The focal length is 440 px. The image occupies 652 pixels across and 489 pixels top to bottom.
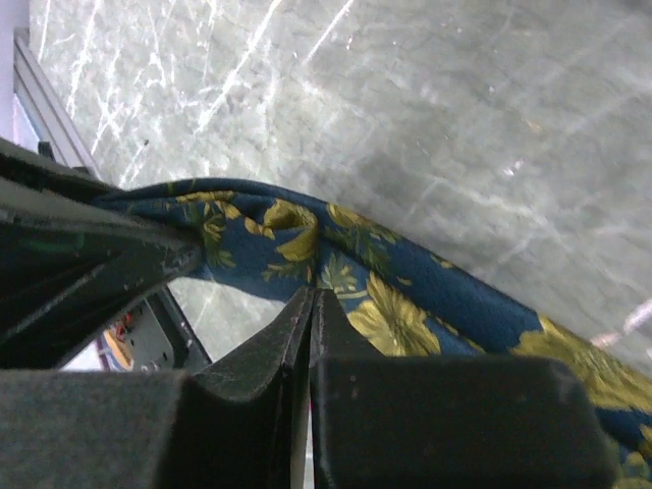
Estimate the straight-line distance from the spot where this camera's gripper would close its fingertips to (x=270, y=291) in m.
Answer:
0.03

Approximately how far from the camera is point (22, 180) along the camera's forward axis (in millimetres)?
125

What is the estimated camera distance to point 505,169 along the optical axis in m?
0.13

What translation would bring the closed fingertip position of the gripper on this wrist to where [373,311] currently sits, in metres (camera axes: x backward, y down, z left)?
(-0.007, 0.006, -0.020)

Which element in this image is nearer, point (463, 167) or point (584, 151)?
point (584, 151)

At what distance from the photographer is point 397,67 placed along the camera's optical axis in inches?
5.73

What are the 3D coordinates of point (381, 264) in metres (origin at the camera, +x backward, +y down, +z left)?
(-0.156, 0.007, -0.020)

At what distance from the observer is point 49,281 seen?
0.13 m

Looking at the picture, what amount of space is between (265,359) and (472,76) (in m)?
0.10

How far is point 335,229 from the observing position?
0.17 meters

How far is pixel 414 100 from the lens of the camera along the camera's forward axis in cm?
14.4

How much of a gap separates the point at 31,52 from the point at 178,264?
413 mm

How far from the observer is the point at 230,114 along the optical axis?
0.22 m

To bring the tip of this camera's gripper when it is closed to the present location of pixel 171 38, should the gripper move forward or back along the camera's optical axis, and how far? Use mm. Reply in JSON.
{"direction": "forward", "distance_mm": 95}

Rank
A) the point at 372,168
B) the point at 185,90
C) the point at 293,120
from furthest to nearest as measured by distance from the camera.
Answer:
the point at 185,90
the point at 293,120
the point at 372,168

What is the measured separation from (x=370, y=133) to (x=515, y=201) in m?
0.06

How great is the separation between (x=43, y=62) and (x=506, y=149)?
455 millimetres

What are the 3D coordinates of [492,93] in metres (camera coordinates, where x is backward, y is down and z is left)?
(-0.125, -0.043, -0.048)

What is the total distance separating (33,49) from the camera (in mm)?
432

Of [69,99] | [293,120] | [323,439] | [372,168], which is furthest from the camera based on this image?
[69,99]

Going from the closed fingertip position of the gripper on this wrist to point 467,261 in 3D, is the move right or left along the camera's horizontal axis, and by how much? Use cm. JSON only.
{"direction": "right", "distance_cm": 4.8}

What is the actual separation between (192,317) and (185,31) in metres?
0.17

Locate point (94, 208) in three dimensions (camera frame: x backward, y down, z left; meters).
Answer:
(-0.136, -0.011, 0.071)

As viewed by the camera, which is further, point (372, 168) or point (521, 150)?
point (372, 168)

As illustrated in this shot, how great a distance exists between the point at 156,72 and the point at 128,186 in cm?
9.4

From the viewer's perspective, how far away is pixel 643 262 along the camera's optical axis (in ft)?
0.35
